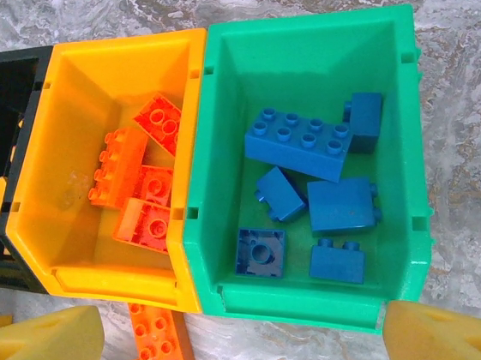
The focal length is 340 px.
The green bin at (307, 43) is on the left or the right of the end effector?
right
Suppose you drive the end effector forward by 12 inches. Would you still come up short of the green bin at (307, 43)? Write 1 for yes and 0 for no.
0
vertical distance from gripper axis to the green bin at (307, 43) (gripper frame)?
2.7 inches up
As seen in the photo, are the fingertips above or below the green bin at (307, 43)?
below
